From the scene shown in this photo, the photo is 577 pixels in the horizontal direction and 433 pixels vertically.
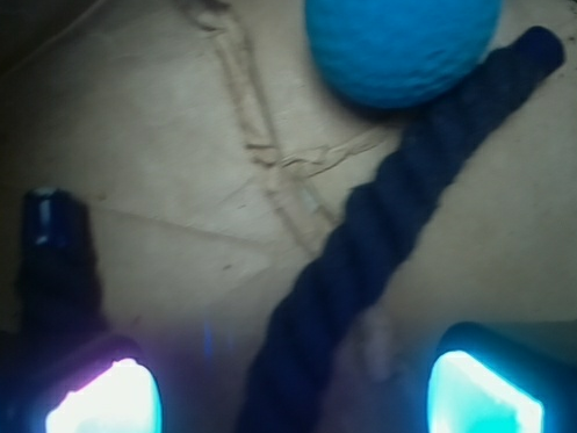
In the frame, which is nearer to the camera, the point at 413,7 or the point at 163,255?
the point at 413,7

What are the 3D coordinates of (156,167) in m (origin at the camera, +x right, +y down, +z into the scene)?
(-0.036, -0.013, 0.103)

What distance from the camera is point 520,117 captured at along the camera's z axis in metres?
0.103

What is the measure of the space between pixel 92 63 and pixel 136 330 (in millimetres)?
75

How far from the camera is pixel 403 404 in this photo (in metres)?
0.100

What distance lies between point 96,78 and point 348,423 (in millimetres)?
117

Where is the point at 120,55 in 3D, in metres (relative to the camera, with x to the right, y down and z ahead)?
(-0.046, -0.045, 0.103)

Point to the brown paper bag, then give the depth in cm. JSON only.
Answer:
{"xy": [136, 149], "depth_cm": 10.3}

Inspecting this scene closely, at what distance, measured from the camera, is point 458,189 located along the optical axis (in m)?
0.103

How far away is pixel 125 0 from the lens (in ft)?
0.340

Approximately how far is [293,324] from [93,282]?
55mm

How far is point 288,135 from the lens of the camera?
4.07 inches

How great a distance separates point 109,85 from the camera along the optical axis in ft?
0.338

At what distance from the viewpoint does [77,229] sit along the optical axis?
3.93 inches

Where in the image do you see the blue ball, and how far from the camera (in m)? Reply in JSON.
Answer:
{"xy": [404, 12], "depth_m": 0.070}

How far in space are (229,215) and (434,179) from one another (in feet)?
0.174

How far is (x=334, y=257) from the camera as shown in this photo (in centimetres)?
9.5

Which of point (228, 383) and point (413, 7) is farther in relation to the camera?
point (228, 383)

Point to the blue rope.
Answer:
[373,236]
